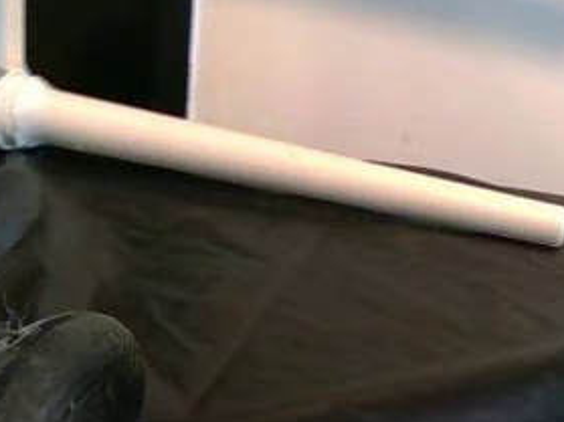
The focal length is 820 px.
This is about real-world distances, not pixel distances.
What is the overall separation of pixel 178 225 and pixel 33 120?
0.461ft

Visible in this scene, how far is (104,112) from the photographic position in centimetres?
53.0

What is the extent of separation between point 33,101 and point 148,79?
23.8 cm

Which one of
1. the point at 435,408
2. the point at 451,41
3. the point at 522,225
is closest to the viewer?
the point at 435,408

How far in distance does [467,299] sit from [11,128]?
31.4cm

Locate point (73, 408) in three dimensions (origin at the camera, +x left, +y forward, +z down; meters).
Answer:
(0.020, 0.076, 0.019)

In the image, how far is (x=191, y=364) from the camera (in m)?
0.313

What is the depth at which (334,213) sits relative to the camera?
50.2cm

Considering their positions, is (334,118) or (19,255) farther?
(334,118)

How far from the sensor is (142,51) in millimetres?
771

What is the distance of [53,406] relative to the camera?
0.073m

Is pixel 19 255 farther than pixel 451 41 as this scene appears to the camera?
No

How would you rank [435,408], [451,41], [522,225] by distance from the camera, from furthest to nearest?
1. [451,41]
2. [522,225]
3. [435,408]

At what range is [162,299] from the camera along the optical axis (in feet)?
1.210

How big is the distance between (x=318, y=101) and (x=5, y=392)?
0.652 metres

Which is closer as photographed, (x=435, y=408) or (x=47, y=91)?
(x=435, y=408)

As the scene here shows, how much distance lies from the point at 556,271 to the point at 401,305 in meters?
0.113

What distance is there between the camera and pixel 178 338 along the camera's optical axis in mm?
335

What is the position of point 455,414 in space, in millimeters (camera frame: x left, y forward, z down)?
(-64, 297, 75)

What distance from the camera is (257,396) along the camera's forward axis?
0.969 feet

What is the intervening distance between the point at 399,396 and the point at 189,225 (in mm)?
199

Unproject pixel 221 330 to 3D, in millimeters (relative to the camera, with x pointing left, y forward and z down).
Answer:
(26, 347, 51)

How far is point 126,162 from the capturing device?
0.546 meters
